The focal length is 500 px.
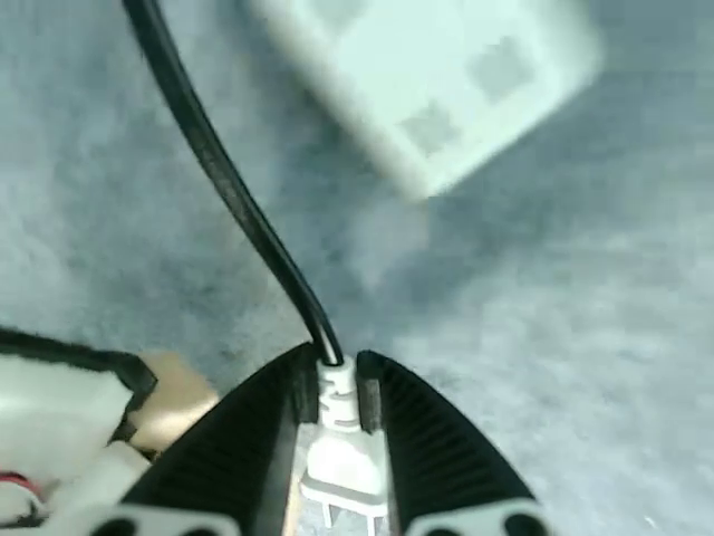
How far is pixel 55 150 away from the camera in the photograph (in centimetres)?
10.8

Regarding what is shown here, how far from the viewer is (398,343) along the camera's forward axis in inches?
4.81

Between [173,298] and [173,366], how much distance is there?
2.4 centimetres

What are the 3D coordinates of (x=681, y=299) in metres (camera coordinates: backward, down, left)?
(-0.104, 0.006, -0.064)

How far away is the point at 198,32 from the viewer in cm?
9.1

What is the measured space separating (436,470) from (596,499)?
80 mm

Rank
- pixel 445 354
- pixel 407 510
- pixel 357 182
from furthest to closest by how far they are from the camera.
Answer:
pixel 445 354 → pixel 357 182 → pixel 407 510

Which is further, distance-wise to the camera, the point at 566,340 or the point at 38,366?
the point at 38,366

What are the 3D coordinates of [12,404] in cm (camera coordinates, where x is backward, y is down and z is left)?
(-13.1, 3.5, 9.3)

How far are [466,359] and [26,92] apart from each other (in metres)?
0.111

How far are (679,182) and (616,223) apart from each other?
1.3 centimetres

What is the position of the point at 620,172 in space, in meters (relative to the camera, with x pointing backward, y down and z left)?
(-0.092, -0.018, -0.046)

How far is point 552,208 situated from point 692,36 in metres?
0.035

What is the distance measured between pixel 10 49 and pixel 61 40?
0.48 inches

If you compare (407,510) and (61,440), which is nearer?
(407,510)

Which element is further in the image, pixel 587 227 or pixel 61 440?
pixel 61 440

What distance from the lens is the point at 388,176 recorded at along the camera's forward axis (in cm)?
10.0

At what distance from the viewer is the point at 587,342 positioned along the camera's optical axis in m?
0.114

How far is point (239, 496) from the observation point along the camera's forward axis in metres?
0.081

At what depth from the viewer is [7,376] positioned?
13.3 cm

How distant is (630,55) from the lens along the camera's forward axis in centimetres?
8.2

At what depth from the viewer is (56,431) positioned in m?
0.135

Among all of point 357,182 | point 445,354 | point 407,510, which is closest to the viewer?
point 407,510
